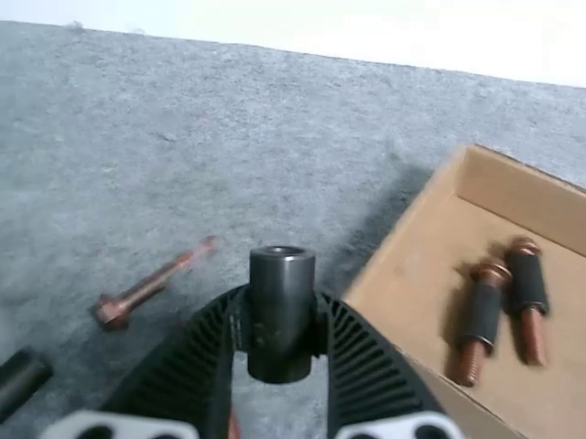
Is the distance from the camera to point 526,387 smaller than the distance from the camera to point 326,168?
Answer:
yes
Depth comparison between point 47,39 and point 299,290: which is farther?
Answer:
point 47,39
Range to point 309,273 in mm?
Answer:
119
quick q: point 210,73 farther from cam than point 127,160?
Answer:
yes
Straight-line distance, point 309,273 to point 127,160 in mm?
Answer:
214
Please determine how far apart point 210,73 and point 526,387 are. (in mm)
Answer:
335
